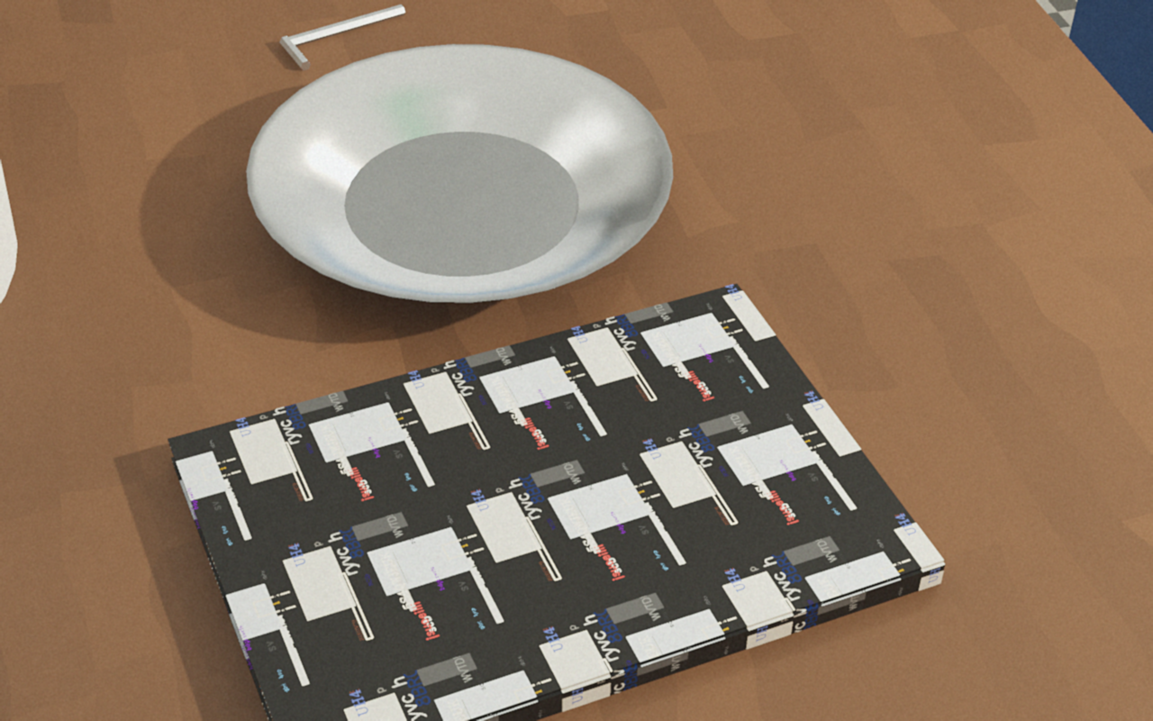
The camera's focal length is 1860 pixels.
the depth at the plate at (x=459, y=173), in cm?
70.8
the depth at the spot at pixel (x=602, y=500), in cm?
57.8
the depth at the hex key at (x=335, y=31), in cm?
78.1
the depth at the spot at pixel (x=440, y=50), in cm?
73.8
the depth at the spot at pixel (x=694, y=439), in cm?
59.8
